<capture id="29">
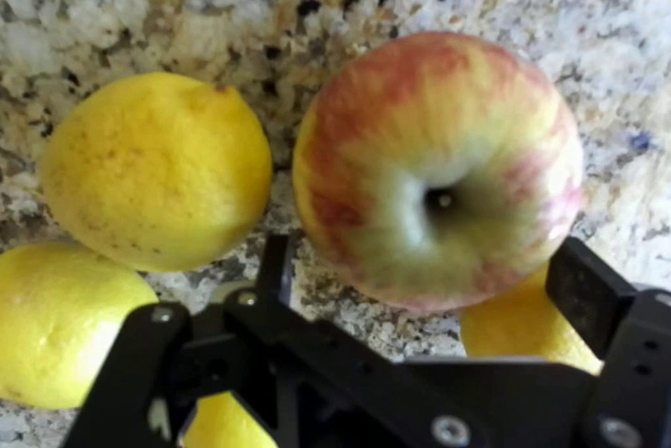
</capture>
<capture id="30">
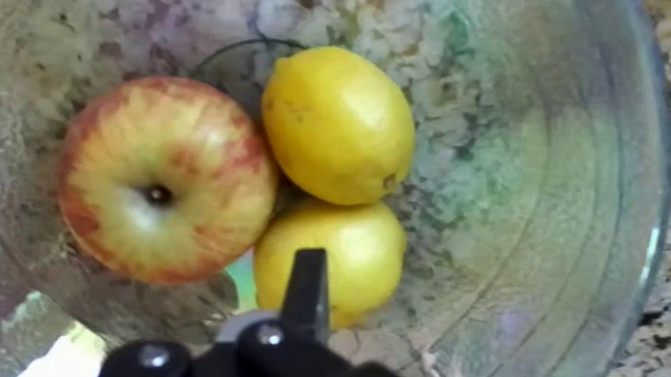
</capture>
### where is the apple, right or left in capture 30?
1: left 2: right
1

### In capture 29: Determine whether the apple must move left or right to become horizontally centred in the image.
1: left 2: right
1

